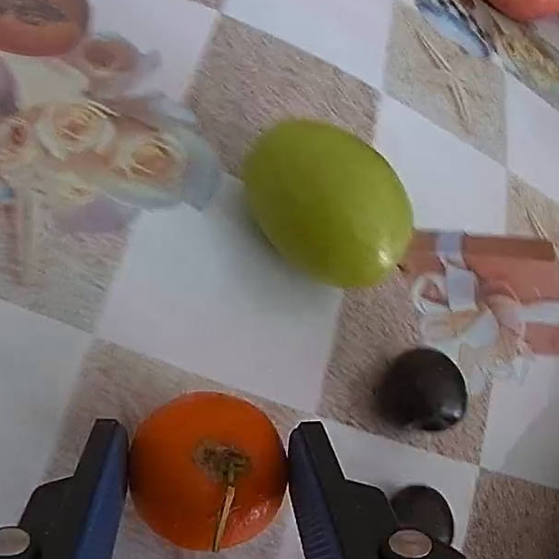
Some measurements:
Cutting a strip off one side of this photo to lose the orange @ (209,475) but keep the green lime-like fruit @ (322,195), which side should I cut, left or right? left
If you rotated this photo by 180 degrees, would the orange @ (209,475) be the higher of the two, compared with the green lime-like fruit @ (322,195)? yes
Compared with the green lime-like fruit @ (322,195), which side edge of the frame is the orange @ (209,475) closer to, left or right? left
